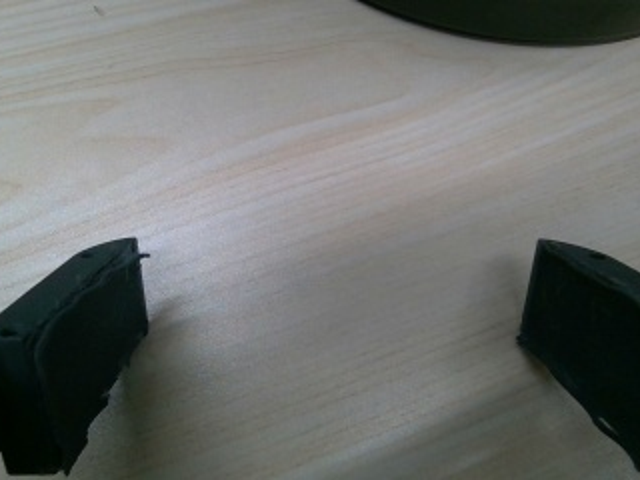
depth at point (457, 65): 15 cm
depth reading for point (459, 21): 15 cm
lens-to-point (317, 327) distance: 10 cm
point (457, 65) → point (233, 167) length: 8 cm
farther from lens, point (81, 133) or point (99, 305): point (81, 133)
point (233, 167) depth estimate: 12 cm
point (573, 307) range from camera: 8 cm
